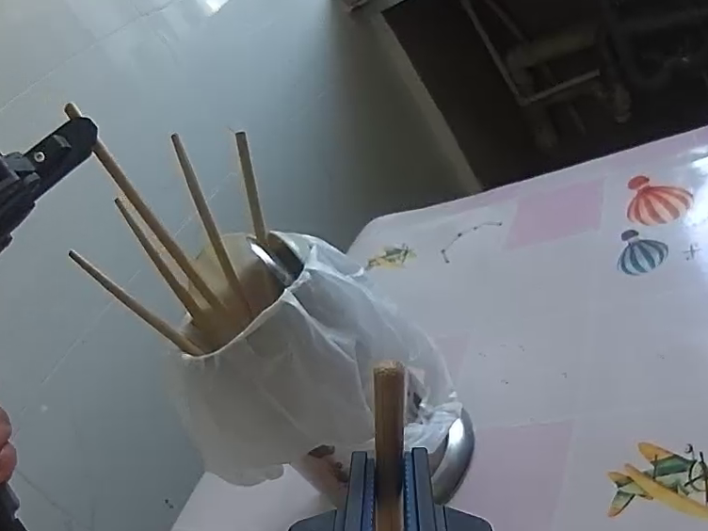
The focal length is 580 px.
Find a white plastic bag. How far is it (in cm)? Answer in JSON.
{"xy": [280, 394], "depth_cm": 27.5}
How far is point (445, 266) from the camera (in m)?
0.560
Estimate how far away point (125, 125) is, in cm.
72.3
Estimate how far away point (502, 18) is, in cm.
146.3
